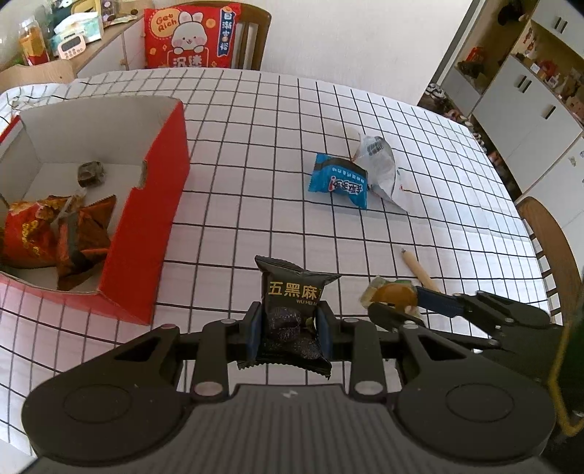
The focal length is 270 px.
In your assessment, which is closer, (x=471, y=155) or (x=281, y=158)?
(x=281, y=158)

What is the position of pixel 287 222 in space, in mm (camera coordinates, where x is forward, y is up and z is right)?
(311, 24, -3)

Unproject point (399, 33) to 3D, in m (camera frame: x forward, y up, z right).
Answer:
(0.818, 0.877, 0.457)

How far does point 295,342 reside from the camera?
0.439ft

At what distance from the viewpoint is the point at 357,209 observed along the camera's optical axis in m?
0.34

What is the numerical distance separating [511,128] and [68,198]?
8.272 ft

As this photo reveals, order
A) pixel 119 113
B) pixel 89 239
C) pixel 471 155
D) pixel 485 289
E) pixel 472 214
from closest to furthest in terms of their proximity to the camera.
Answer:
pixel 89 239, pixel 119 113, pixel 485 289, pixel 472 214, pixel 471 155

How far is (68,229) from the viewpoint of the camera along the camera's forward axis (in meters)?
0.20

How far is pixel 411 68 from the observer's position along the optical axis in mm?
972

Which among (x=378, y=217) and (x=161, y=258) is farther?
(x=378, y=217)

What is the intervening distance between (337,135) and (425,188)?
164mm

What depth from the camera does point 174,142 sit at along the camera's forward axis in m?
0.24

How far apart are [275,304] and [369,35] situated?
1175 mm

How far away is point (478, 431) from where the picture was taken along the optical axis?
0.04m

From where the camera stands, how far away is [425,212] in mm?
365

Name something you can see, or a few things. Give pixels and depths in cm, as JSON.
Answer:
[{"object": "red box", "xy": [146, 233], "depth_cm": 20.9}, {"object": "black packet", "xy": [294, 310], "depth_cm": 14.4}]

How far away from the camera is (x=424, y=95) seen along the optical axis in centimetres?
212.0

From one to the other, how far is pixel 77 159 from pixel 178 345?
0.36 m
